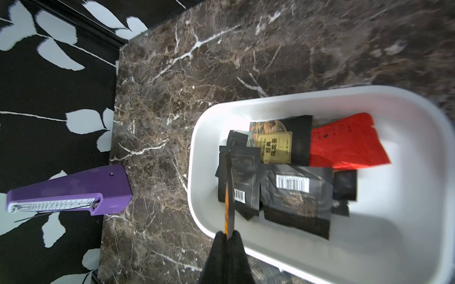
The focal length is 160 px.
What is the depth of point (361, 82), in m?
0.185
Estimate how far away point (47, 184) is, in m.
0.328
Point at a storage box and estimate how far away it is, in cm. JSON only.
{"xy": [392, 244], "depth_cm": 15.1}
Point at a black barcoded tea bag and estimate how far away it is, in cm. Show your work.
Pixel: (296, 187)
Edge pixels: (292, 226), (297, 165)
Size in pixels = sqrt((297 - 292)^2 + (226 - 165)^2) = 61 px
True size ≈ 7.5 cm
Distance = focal length * true size / size in pixels = 160 * 7.5 / 61 = 19.7 cm
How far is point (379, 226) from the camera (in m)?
0.165
